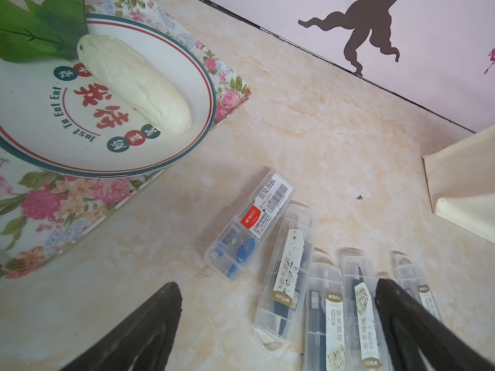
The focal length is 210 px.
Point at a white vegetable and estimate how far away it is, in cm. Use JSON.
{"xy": [108, 57], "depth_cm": 19.4}
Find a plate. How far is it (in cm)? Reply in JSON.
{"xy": [50, 113], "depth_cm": 19.5}
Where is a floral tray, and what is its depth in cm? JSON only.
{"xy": [40, 207], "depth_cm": 17.2}
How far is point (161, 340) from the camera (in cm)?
8.3
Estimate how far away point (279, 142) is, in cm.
30.5
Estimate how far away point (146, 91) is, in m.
0.197
